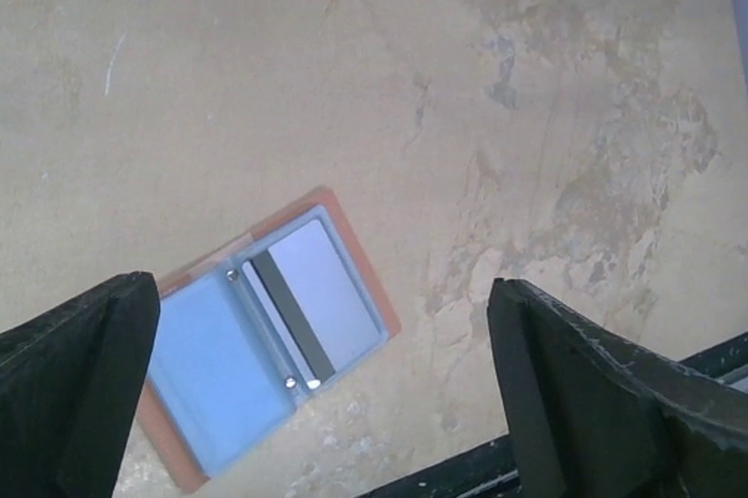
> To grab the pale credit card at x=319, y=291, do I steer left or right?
left
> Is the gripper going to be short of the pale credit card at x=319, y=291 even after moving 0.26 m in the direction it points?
no
